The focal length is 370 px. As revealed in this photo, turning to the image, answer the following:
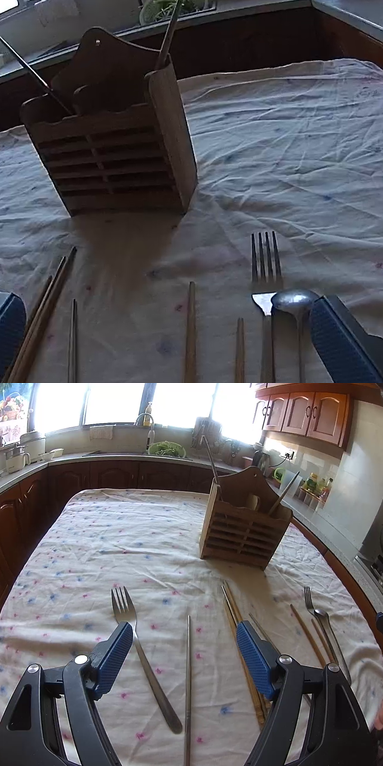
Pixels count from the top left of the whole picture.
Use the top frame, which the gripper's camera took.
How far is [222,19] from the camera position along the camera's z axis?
1192mm

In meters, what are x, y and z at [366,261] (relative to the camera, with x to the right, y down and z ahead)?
(0.133, 0.052, 0.253)

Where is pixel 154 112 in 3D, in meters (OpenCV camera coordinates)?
(-0.030, -0.066, 0.302)

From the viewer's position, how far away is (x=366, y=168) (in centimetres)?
34.4

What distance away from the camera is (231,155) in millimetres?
425

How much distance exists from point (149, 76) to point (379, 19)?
0.65m

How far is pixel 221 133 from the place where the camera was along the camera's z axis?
18.86 inches

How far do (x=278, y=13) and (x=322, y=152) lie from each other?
97.6cm

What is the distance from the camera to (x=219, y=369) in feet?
0.70

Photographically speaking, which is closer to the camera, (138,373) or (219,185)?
(138,373)

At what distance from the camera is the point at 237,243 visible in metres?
0.31

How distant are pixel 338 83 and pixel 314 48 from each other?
0.80 metres

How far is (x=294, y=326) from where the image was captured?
226 mm

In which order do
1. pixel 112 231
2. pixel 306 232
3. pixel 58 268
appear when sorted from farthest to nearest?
1. pixel 112 231
2. pixel 58 268
3. pixel 306 232

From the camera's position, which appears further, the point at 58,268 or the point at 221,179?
the point at 221,179

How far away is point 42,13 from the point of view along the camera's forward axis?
66.20 inches

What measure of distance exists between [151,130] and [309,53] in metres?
1.11
